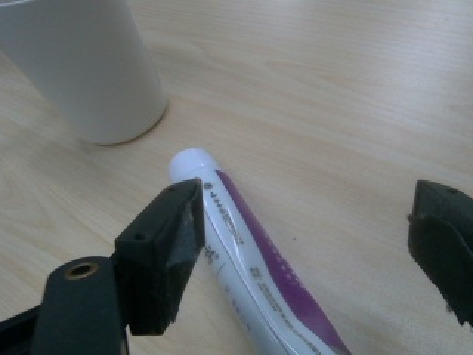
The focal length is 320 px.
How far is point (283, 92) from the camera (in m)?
0.239
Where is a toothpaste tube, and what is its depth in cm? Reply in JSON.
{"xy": [250, 247], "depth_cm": 13.3}
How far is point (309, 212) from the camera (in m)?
0.175
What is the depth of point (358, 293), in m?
0.145
